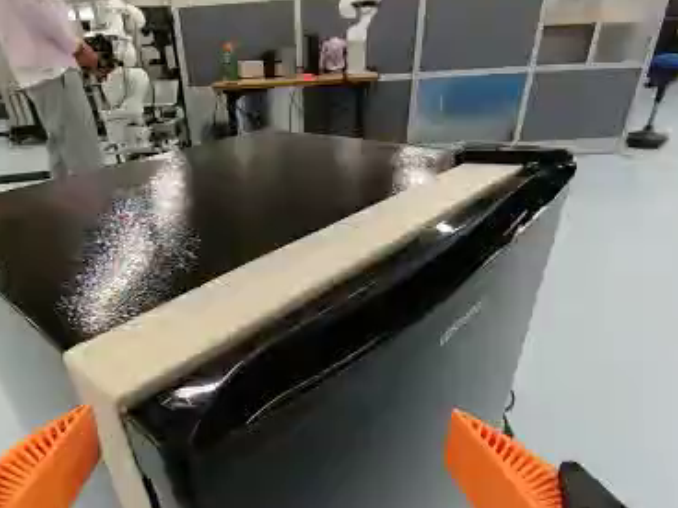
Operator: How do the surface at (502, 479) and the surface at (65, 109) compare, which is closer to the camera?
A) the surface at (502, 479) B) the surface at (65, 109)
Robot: A
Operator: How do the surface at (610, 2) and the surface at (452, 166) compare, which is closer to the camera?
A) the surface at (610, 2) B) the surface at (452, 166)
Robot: B
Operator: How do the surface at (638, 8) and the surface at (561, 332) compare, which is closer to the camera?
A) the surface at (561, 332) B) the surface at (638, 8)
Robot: A
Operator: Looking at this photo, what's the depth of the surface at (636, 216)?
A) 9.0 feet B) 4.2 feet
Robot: A
